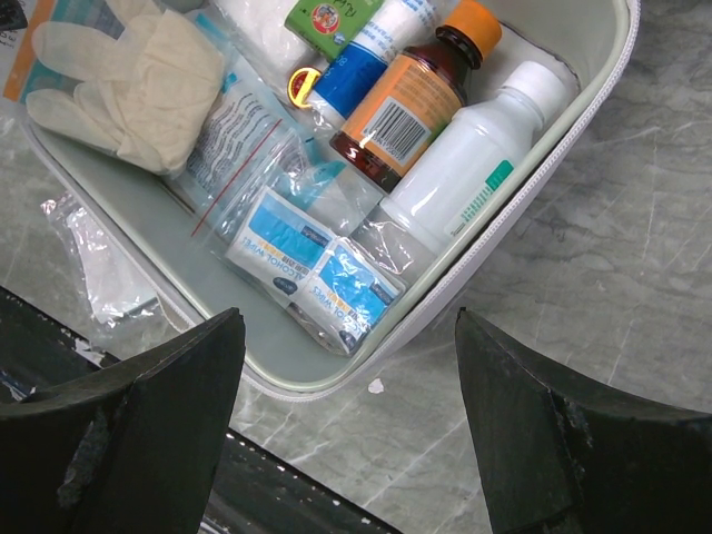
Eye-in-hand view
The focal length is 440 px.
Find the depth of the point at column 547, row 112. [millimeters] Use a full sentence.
In camera coordinates, the point at column 547, row 112 has a depth of 207 mm.

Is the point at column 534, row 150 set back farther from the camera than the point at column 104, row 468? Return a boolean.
true

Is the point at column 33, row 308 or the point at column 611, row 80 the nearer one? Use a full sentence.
Checking the point at column 33, row 308 against the point at column 611, row 80, the one with less depth is the point at column 611, row 80.

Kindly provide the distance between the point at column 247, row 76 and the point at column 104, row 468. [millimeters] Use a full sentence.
Measured in 3D, the distance from the point at column 247, row 76 to the point at column 104, row 468 is 251 mm.

